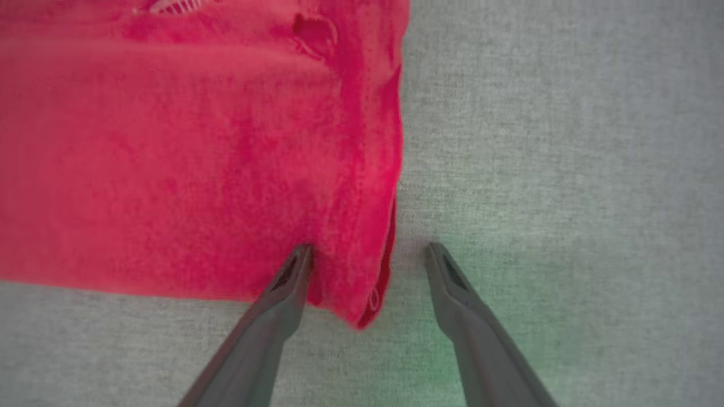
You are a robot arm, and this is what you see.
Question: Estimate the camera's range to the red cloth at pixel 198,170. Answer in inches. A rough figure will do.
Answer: Roughly 4 inches.

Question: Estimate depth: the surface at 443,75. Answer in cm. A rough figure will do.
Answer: Roughly 10 centimeters.

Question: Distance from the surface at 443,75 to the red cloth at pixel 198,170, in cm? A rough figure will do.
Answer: Roughly 9 centimeters.

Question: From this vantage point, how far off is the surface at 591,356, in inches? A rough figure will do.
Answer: Roughly 4 inches.

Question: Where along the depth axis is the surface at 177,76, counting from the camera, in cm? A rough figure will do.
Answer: Roughly 9 centimeters.

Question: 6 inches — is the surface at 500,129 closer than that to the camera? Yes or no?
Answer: Yes.

